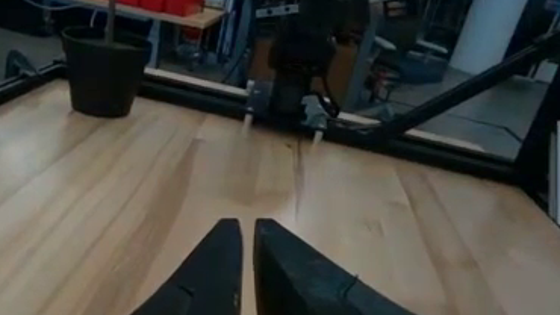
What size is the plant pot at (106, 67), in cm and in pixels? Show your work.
True size ≈ 9.6 cm
Opposite edges: (68, 72), (143, 72)
Size in the image = 143 - 68 = 75 px
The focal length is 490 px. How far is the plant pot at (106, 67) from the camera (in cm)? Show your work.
Depth = focal length · true size / size in the image = 490 · 9.6 / 75 = 62.7 cm
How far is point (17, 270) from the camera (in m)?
0.349
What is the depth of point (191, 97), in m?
0.777
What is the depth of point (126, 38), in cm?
69.1
